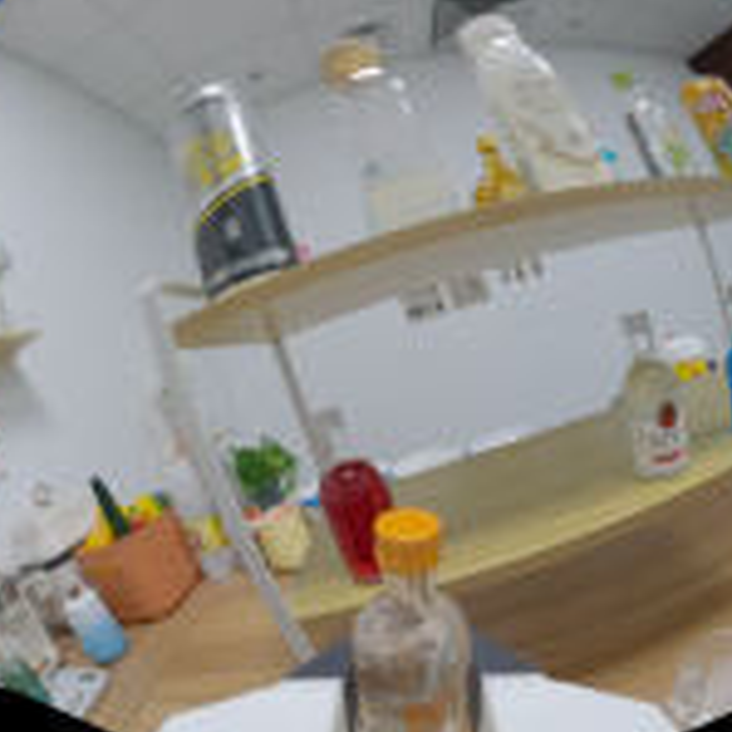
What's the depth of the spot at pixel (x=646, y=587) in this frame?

It's about 0.298 m away.

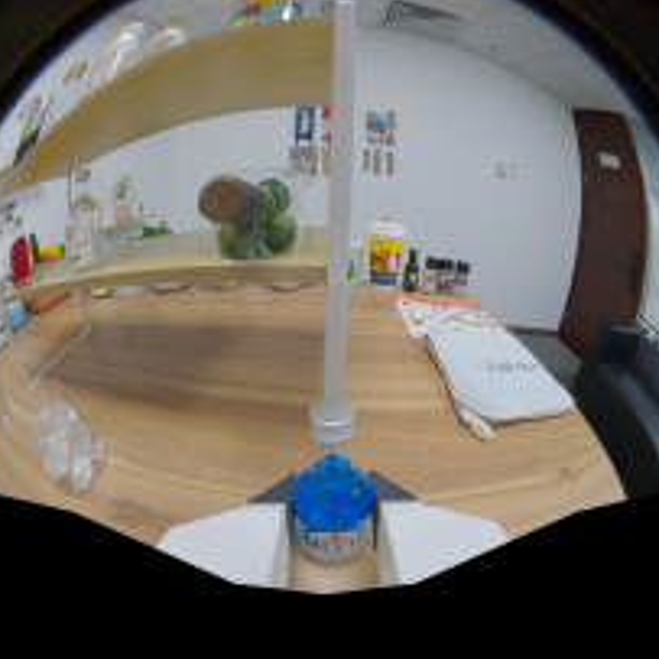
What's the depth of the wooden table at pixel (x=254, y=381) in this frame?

It's about 0.316 m away.

